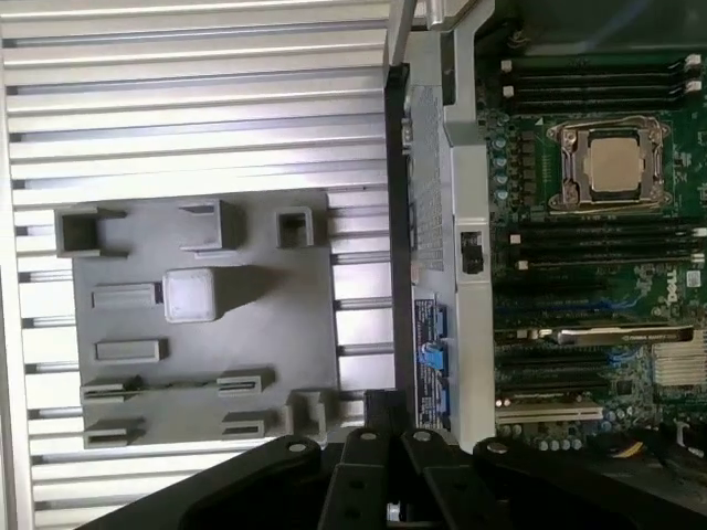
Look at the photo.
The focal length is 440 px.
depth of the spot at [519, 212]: 35.1 centimetres
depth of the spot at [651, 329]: 28.3 centimetres
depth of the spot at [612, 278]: 35.3 centimetres
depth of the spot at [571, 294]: 35.3 centimetres
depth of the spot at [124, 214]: 36.4 centimetres
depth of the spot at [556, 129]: 35.0 centimetres
